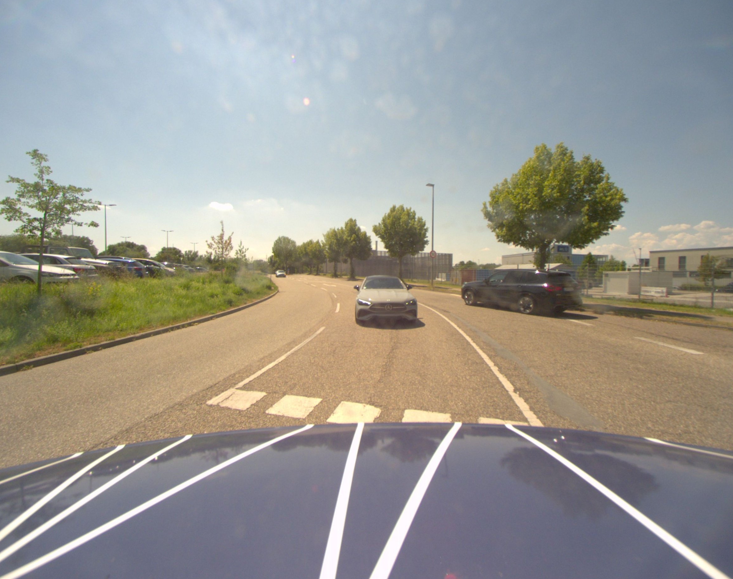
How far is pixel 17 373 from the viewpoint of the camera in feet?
15.1

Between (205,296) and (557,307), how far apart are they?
14.1 meters

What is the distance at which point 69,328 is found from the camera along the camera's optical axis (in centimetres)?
635

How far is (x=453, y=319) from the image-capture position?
10244 millimetres

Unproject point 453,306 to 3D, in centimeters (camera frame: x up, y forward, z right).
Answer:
(-78, 1367, 408)

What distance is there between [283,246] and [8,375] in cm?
7658

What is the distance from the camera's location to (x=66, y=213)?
24.3 ft

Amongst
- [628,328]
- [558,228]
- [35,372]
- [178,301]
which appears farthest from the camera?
[558,228]

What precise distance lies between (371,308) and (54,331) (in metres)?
7.43

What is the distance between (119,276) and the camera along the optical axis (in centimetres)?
1392

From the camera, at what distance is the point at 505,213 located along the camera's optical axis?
48.6 ft

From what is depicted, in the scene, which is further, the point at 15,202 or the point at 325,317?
the point at 325,317

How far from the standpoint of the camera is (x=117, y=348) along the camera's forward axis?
6131 mm

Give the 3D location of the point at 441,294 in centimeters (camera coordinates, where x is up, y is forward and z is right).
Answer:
(-33, 1931, 495)

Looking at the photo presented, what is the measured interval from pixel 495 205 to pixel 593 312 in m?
7.47

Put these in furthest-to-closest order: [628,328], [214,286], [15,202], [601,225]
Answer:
[214,286] > [601,225] > [628,328] > [15,202]

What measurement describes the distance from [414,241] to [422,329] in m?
19.1

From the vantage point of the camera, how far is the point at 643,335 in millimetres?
7820

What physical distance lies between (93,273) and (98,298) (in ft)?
16.7

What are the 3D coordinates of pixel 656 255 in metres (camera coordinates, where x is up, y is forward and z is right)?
(7.55, 63.96, 63.32)

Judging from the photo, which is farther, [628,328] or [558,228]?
[558,228]

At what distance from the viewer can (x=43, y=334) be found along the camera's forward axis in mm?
5727

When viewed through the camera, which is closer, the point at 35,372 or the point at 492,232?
the point at 35,372
